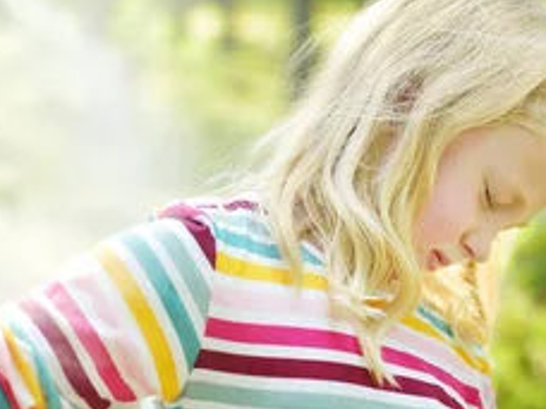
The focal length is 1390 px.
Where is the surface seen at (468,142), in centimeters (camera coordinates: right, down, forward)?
(24, -7, 172)

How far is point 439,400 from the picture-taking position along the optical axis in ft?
5.32

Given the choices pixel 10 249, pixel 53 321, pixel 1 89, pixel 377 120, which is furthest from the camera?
pixel 1 89

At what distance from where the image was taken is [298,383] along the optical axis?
154 cm

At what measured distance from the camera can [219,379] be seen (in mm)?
1533

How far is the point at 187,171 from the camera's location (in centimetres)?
861

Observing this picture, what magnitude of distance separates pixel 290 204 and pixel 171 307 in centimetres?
24

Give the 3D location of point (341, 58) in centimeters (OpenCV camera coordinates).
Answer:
(9, -19, 181)

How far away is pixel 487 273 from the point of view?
204 centimetres

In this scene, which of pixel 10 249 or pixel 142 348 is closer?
pixel 142 348

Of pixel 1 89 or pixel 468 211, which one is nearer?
pixel 468 211

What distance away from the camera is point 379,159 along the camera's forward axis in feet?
5.65

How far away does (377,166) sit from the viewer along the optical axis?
5.63ft

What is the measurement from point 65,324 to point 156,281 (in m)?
0.12

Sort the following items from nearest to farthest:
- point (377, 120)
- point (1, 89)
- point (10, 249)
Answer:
point (377, 120), point (10, 249), point (1, 89)

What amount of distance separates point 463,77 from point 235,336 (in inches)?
16.9

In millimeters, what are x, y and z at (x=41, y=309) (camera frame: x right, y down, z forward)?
(-243, 111, 1445)

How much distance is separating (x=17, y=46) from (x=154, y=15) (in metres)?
2.15

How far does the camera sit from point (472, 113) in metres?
1.68

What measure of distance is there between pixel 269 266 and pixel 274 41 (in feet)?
46.0

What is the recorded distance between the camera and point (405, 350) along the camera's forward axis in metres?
1.63

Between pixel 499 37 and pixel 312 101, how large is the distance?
0.25 m
